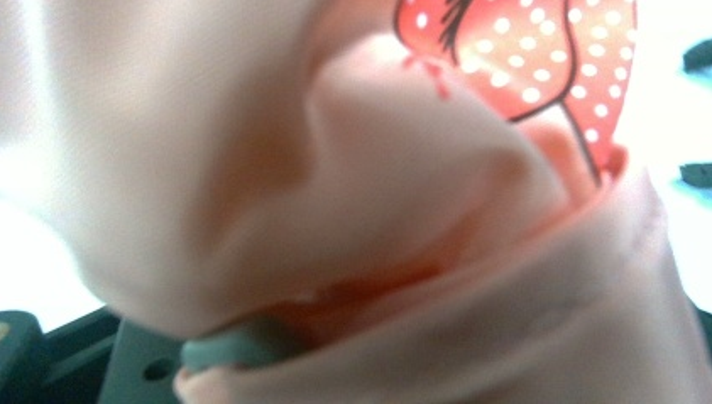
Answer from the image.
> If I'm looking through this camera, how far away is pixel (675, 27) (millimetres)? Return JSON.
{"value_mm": 269}
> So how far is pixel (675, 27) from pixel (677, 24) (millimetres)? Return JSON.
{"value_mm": 4}
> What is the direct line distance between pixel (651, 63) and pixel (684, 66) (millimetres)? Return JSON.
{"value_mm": 19}
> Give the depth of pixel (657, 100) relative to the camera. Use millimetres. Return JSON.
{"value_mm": 253}
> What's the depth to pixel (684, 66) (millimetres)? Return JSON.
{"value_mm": 254}
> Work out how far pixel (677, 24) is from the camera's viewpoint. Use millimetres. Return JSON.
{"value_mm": 270}
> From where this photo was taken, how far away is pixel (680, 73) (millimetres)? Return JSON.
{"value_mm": 258}
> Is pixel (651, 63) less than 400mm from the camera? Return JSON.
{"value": true}
